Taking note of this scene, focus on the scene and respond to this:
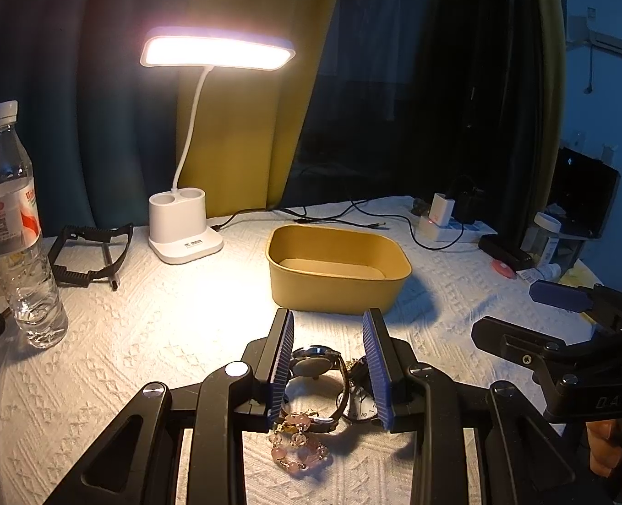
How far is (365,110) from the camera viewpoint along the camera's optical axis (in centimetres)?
76.2

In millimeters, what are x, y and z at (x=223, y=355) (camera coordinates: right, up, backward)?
(-80, -94, -237)

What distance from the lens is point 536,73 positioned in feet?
1.993

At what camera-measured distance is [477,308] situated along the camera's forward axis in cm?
33.4

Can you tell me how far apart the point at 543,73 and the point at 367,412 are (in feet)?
3.761

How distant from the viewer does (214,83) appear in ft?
1.183

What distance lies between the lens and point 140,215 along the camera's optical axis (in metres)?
0.414

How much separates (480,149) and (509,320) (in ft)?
2.801

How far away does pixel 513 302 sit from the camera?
35.4 centimetres

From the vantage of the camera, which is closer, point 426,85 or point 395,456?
point 395,456

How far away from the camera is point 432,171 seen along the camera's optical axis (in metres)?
0.950

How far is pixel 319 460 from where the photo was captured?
16.1 cm

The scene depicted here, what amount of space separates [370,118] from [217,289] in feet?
2.296

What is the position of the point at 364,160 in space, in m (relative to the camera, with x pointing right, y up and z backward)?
(0.149, 0.259, -0.753)

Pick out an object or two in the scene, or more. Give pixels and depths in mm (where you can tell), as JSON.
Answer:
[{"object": "dark-faced watch", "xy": [315, 362], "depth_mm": 211}, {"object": "pink bead bracelet", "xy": [299, 444]}, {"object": "white-dial watch", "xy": [361, 401], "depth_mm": 210}, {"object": "water bottle", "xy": [15, 236]}]

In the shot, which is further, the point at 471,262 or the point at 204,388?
the point at 471,262

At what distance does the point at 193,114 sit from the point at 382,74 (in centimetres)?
74.6

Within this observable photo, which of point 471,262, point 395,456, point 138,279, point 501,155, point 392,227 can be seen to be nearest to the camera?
point 395,456
